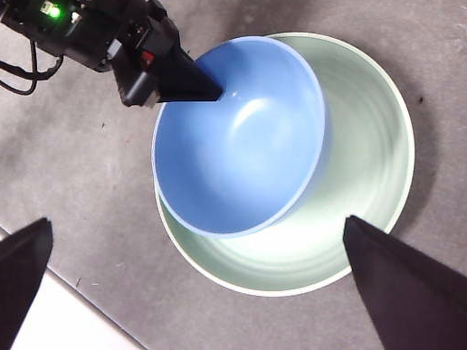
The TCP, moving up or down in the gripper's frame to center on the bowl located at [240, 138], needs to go 2 in down.
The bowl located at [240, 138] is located 8 in from the end effector's fingertips.
